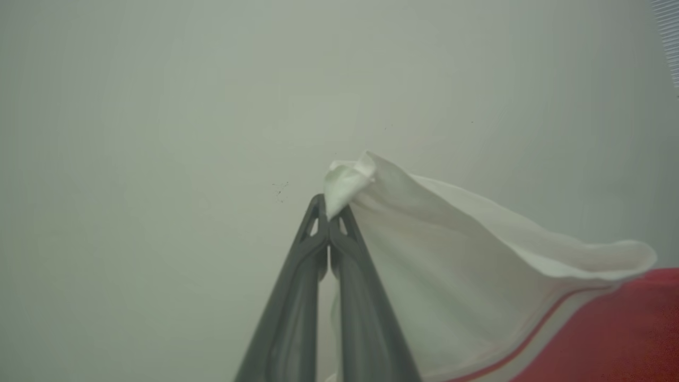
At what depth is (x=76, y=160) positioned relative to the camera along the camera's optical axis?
1.225 feet

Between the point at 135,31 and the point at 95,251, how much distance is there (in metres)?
0.341

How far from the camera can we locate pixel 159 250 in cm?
39.1

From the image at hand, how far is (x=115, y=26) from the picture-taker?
1.266 ft

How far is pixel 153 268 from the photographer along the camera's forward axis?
0.382 meters

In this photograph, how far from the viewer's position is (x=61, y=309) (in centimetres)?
30.7

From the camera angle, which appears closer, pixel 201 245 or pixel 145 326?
pixel 145 326

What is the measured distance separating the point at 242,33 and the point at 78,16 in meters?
0.248

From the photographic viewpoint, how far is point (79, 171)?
0.373 m

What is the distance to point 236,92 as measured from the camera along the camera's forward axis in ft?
1.400

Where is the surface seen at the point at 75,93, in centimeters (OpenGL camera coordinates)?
(-40.5, 13.5, -37.7)

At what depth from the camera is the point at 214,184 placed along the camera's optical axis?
0.425m

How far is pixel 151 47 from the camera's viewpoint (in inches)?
15.65

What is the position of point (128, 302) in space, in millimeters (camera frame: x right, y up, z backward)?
(-284, -164, -337)

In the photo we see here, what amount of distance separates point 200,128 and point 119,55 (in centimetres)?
16.4

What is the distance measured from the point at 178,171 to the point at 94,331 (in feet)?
0.778

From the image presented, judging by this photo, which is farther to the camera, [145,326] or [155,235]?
[155,235]

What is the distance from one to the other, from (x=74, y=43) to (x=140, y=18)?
107 mm

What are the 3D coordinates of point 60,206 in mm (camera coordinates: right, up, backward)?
(-409, -36, -360)

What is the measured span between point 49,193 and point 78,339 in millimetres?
206
